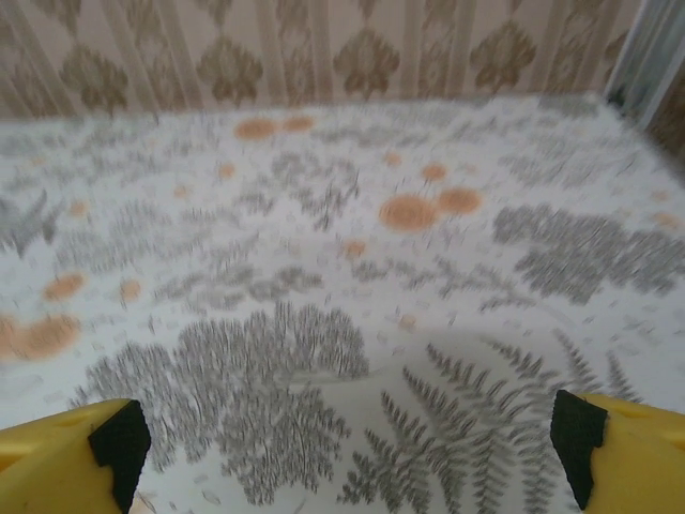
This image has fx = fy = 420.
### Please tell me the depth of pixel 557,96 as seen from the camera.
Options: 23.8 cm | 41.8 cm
41.8 cm

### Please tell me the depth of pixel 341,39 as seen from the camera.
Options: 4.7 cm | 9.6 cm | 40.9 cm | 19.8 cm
40.9 cm

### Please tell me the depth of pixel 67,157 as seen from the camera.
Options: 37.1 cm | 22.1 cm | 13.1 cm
37.1 cm

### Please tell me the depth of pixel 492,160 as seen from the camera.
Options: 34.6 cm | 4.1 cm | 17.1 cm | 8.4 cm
34.6 cm

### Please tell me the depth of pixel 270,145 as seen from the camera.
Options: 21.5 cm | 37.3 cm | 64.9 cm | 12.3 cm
37.3 cm

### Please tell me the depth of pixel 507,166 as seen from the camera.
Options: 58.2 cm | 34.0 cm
34.0 cm

